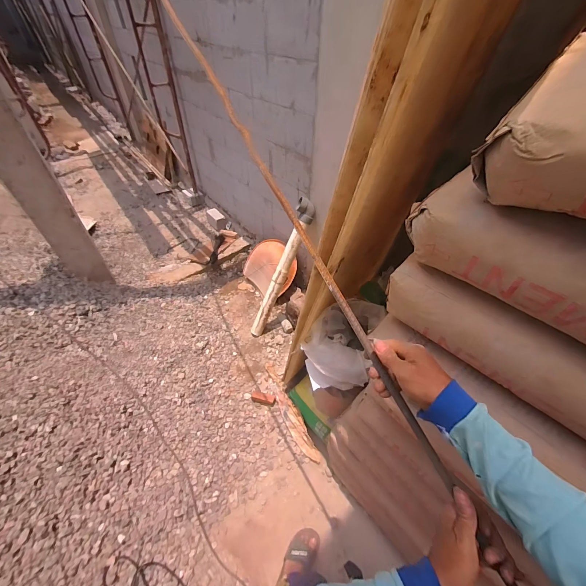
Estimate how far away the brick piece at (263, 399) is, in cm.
151.4
